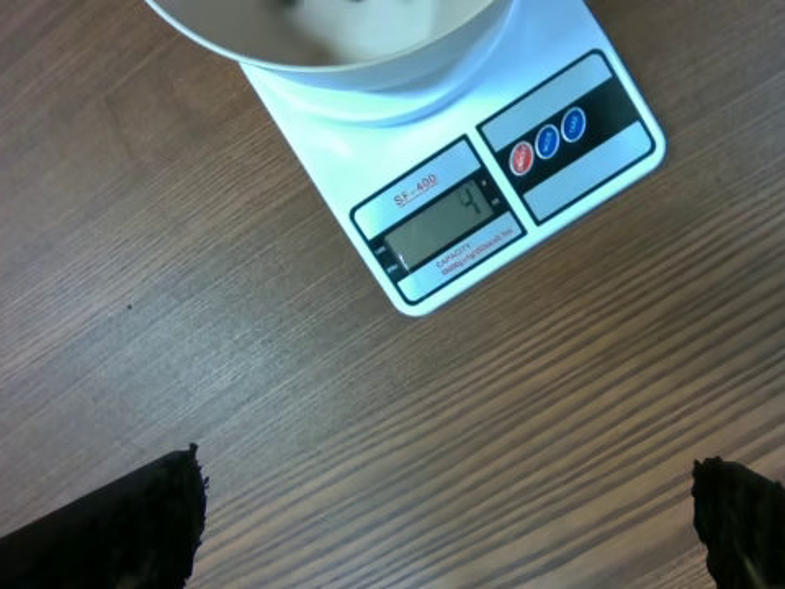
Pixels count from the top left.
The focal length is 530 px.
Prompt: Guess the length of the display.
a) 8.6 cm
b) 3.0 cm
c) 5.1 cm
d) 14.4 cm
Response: c

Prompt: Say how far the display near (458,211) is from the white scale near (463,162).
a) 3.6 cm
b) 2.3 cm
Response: b

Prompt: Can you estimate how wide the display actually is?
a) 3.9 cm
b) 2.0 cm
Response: b

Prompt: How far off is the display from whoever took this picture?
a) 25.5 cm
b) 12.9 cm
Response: a

